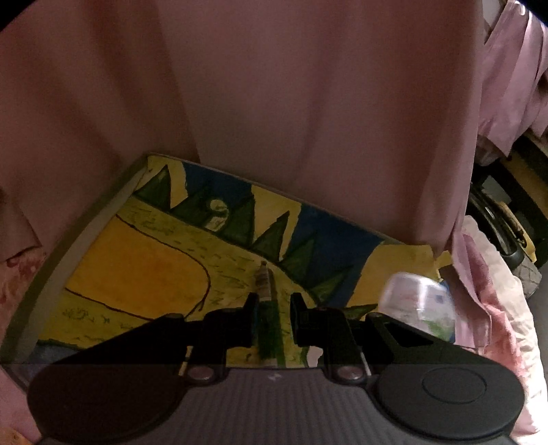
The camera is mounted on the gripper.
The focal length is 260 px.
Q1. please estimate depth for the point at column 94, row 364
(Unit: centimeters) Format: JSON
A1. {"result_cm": 5.3}

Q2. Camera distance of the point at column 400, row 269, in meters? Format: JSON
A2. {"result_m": 0.259}

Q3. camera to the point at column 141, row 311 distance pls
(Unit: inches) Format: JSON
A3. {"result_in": 6.7}

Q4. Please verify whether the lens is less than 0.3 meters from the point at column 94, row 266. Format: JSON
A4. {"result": true}

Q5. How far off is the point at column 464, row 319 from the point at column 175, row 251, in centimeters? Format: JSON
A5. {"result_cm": 33.5}

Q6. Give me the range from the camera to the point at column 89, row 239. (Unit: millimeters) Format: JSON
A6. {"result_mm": 180}

